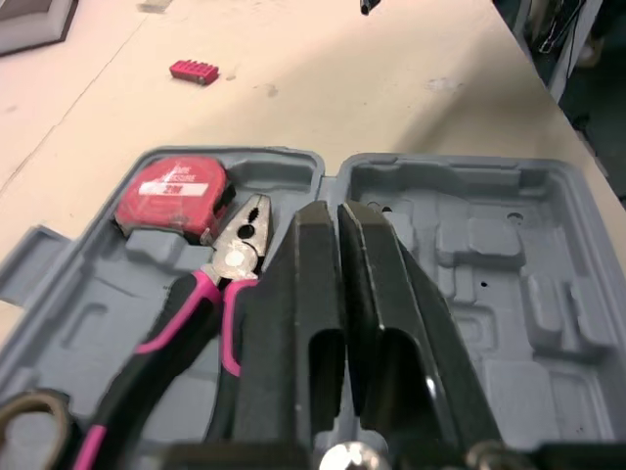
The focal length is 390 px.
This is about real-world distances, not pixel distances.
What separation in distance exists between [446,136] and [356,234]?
0.639 feet

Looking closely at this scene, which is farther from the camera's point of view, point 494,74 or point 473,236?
point 494,74

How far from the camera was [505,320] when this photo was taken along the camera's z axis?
6.09 inches

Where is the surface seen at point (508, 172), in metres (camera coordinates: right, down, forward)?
(0.096, -0.031, 0.189)

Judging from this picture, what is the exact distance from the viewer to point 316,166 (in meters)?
0.204

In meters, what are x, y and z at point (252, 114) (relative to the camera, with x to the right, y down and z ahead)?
(-0.047, -0.093, 0.294)

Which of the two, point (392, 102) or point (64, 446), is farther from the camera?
point (392, 102)

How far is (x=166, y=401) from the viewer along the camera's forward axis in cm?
14.7

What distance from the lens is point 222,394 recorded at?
0.138 m

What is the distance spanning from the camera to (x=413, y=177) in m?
0.200

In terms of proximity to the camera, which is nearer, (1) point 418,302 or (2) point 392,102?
(1) point 418,302

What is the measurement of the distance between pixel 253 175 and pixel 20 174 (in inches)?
8.11

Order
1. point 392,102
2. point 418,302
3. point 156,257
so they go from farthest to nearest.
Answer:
point 392,102, point 156,257, point 418,302

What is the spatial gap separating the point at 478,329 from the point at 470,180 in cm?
7.8

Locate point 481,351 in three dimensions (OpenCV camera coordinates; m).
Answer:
(0.065, 0.045, 0.148)

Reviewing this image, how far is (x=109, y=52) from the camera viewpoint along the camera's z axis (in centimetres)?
42.9

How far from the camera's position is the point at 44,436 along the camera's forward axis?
0.460 ft

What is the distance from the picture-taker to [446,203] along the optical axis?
20.0cm

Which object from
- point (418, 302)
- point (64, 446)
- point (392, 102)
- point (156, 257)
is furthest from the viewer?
point (392, 102)

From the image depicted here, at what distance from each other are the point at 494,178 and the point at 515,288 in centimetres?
5.8

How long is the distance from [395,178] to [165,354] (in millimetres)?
137

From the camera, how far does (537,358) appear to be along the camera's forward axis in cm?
14.4

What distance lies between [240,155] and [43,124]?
239 millimetres
